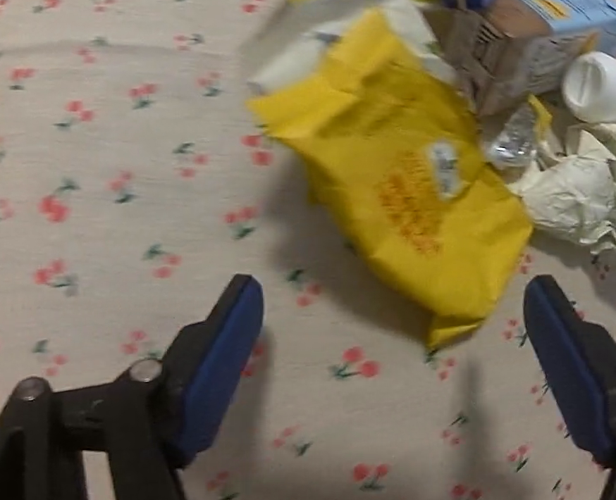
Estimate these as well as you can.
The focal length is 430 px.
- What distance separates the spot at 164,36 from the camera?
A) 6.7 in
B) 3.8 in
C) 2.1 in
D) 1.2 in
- A
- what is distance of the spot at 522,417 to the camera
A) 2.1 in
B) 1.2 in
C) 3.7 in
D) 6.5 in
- D
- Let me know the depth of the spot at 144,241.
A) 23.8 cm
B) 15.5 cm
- B
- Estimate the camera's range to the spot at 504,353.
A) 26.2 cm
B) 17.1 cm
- B
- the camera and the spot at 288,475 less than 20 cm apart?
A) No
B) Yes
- B
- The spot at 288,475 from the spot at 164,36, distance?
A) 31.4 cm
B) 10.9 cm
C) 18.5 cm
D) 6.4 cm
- C
